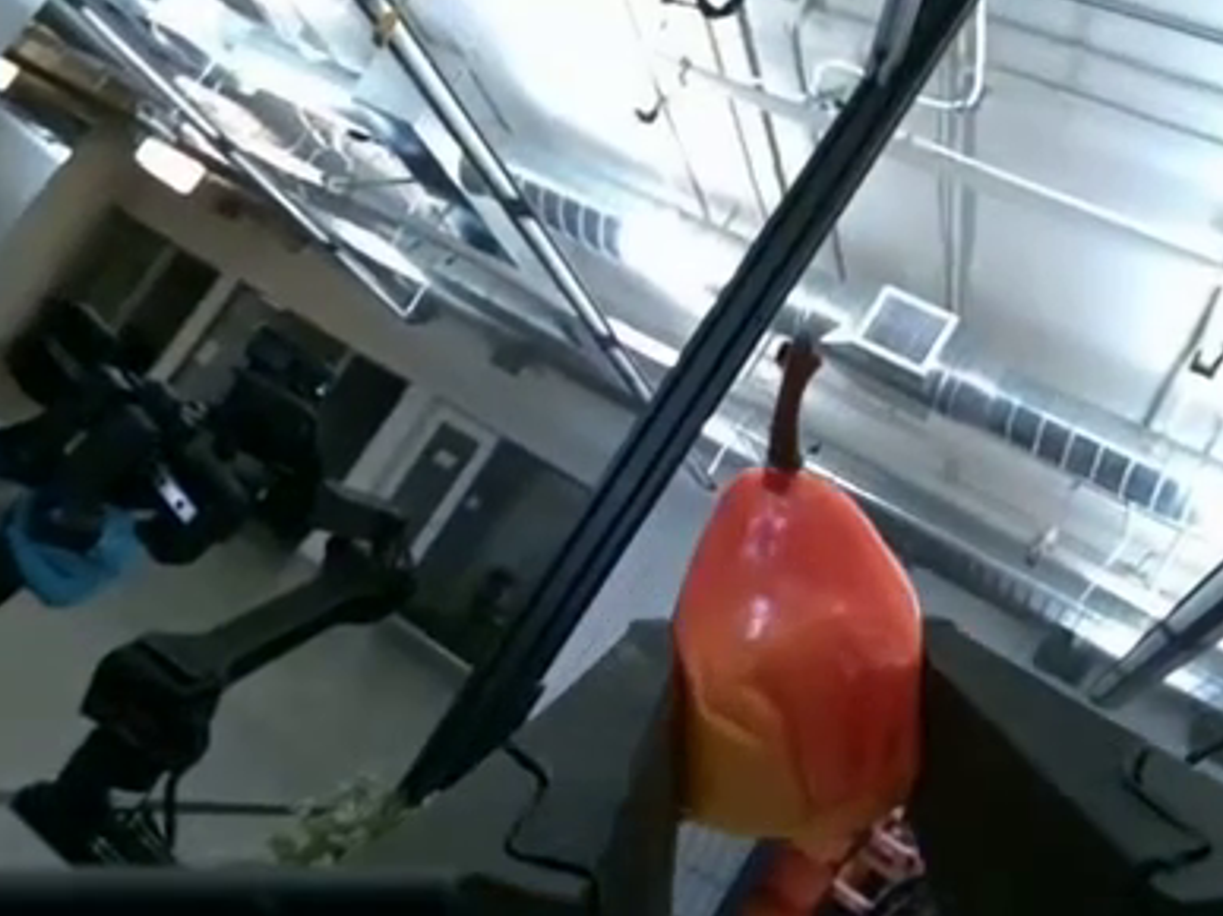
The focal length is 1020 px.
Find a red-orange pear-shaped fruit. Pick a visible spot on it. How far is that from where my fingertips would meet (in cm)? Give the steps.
Where the fingertips would meet: pixel (782, 657), depth ~ 10.9 cm
Red-orange pear-shaped fruit: pixel (794, 620), depth ~ 9.3 cm
Forward = object depth - fingertip depth = 9.3 - 10.9 = -1.6 cm
Right of the fingertips ~ 0.0 cm
Down from the fingertips ~ -0.6 cm
Distance = sqrt(forward**2 + right**2 + down**2) = sqrt((-1.6)**2 + 0.0**2 + (-0.6)**2) = 1.7 cm
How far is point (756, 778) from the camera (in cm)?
9.2
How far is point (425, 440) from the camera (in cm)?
520.9
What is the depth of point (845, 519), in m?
0.103
